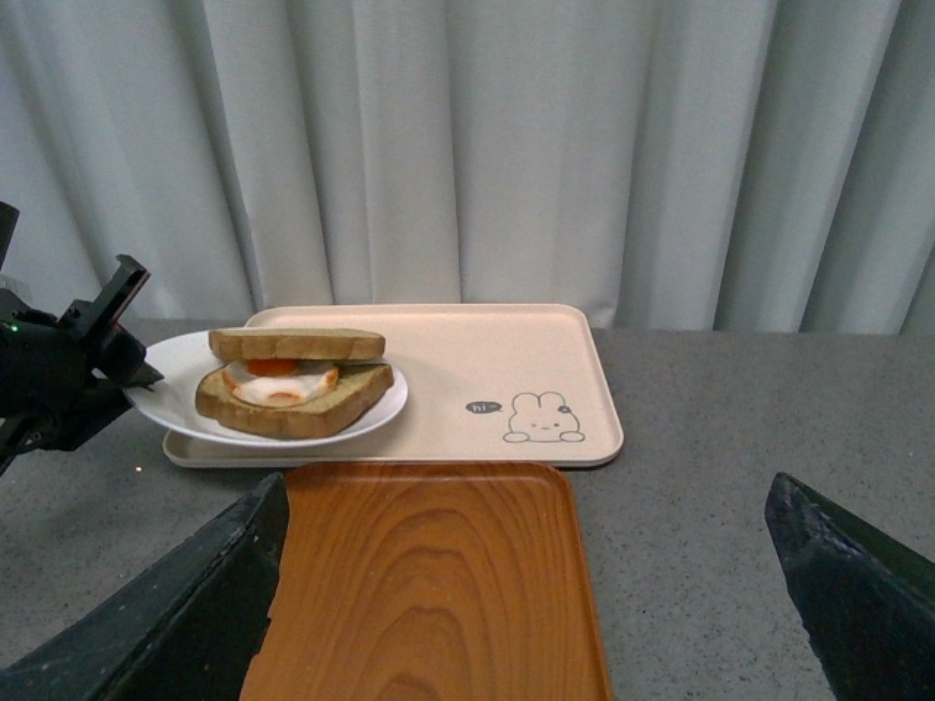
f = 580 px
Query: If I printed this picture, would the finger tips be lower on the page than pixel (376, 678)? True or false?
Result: False
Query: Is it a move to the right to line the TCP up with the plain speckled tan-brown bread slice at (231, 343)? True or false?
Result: False
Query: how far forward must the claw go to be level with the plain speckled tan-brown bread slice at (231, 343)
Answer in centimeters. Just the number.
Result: 32.9
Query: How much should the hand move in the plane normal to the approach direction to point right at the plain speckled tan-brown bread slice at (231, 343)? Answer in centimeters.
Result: left by 19.7; down by 15.2
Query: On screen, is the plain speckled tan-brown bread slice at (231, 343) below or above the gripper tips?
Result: Above
